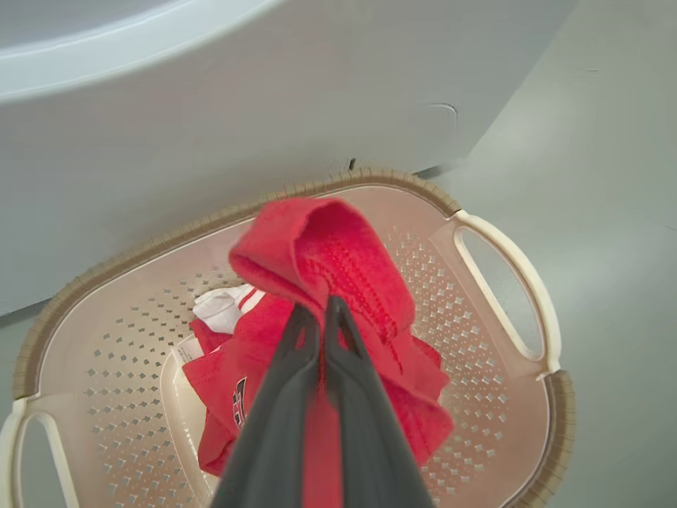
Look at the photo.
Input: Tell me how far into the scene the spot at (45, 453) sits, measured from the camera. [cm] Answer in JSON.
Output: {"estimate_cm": 24.5}
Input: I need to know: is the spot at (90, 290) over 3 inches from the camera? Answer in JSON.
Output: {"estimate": true}
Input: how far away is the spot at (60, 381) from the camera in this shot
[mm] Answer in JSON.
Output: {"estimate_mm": 184}
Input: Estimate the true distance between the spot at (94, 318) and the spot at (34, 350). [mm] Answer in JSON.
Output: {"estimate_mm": 35}
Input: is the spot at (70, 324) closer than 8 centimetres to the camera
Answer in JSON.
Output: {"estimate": false}
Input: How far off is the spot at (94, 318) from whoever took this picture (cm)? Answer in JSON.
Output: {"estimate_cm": 19.9}
